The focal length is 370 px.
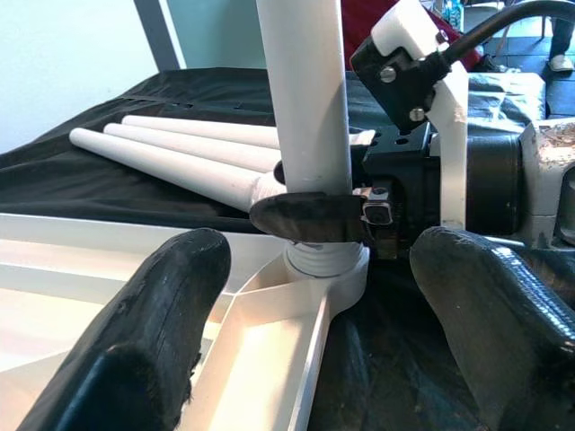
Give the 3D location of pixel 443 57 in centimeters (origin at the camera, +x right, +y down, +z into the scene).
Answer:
(5.8, -6.0, 13.7)

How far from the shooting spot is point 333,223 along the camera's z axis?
7.22 inches

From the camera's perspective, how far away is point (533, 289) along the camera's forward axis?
64mm

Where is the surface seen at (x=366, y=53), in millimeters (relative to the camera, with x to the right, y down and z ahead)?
(31, -68, 152)

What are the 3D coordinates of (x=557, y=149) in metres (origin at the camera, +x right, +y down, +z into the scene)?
(0.105, -0.026, 0.143)

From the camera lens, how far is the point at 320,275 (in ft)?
0.698

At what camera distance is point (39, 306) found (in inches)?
9.38

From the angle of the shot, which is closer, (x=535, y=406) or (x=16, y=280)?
(x=535, y=406)

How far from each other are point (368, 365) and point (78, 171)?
1.439 feet

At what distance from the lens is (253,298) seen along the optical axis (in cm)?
20.7

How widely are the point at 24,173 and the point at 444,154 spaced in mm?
522

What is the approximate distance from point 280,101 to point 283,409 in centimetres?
14.9

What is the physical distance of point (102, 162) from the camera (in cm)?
47.9

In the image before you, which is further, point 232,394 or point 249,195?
point 249,195

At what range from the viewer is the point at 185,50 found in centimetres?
89.2

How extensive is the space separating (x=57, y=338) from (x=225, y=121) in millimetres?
341

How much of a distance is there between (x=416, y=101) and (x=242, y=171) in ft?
0.654

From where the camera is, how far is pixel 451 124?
0.482 ft

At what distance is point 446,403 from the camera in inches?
6.83

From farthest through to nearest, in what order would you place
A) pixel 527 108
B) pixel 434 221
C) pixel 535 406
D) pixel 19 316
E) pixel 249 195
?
1. pixel 527 108
2. pixel 249 195
3. pixel 19 316
4. pixel 434 221
5. pixel 535 406

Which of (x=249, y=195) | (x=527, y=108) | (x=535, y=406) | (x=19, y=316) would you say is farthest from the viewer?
(x=527, y=108)

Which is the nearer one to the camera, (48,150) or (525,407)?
(525,407)

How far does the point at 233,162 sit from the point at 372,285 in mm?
186
